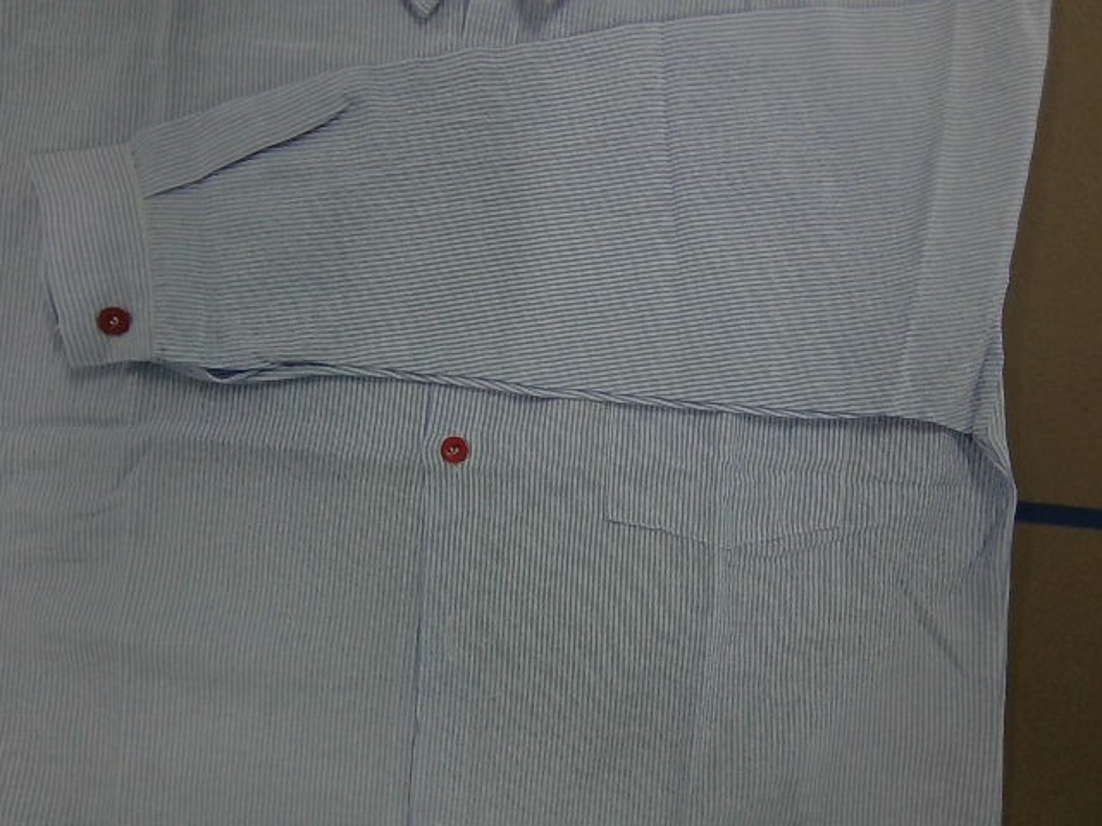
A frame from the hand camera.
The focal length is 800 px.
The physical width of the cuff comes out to forty-nine millimetres.
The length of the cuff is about one hundred one millimetres.
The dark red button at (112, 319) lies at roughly three hundred sixty-seven millimetres from the camera.
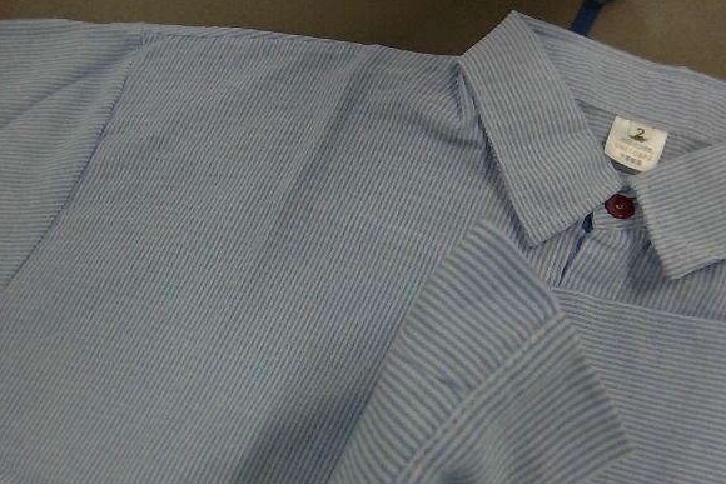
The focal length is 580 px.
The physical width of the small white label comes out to twenty-five millimetres.
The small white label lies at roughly two hundred eighty-two millimetres from the camera.
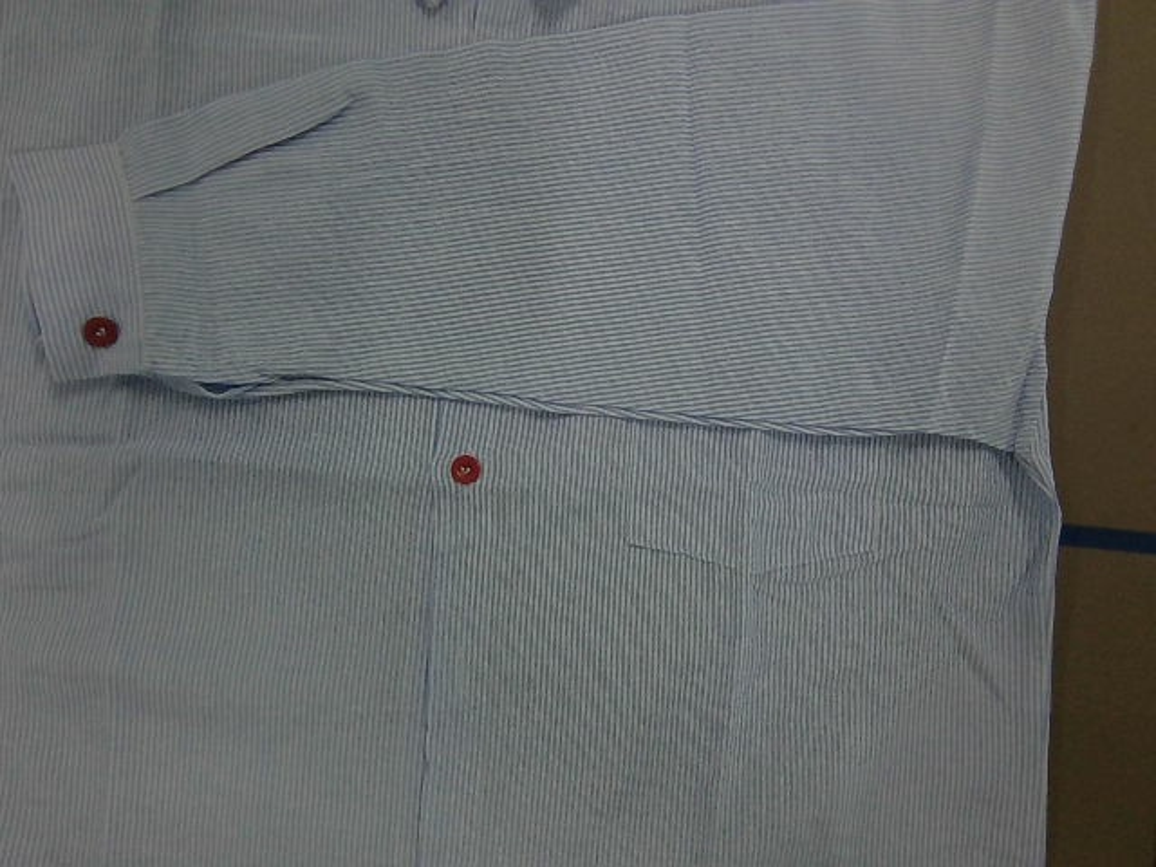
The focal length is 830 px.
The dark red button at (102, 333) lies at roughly three hundred fifty-nine millimetres from the camera.
